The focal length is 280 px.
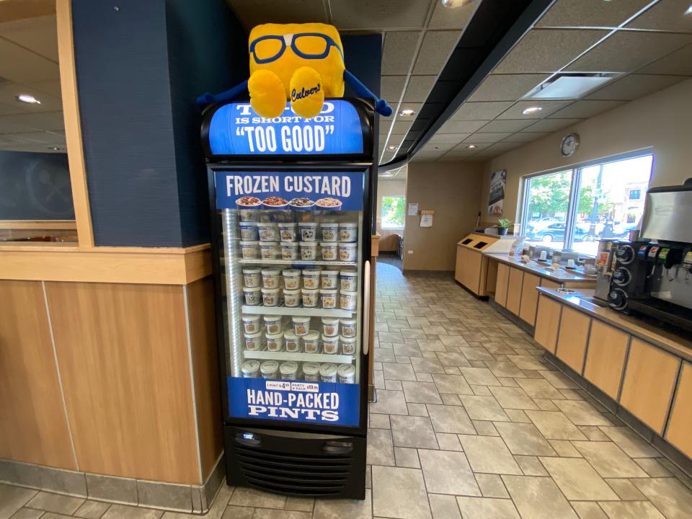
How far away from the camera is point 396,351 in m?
3.17

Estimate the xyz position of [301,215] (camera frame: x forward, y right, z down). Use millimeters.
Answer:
(1599, -258, -253)

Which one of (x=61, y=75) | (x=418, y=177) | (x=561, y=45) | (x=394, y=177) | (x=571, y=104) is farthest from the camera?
(x=394, y=177)

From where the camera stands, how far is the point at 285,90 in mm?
1247

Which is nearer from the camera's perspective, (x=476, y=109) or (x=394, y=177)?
(x=476, y=109)

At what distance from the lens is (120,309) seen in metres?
1.35

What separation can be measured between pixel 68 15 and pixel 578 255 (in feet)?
16.7

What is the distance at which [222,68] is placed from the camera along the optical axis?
1660mm

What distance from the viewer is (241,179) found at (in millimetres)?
1313

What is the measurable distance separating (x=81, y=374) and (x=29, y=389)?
1.20 ft

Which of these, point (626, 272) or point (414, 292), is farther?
point (414, 292)

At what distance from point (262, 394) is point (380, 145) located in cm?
542

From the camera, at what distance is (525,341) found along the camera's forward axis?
11.5ft

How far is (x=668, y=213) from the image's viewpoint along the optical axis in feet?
6.15

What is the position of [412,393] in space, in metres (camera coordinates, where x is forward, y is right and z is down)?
(2.43, 0.59, 1.19)

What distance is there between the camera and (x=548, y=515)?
1.45 m

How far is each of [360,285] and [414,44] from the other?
2.09 m

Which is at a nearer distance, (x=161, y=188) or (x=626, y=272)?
(x=161, y=188)

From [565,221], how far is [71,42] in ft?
17.8

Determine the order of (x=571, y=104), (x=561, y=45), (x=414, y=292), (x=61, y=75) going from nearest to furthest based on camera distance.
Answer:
(x=61, y=75) → (x=561, y=45) → (x=571, y=104) → (x=414, y=292)

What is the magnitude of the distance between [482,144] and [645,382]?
14.2 ft

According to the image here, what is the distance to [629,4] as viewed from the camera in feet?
5.47

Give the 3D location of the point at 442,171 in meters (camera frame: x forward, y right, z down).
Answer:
(6.80, 2.38, -2.18)
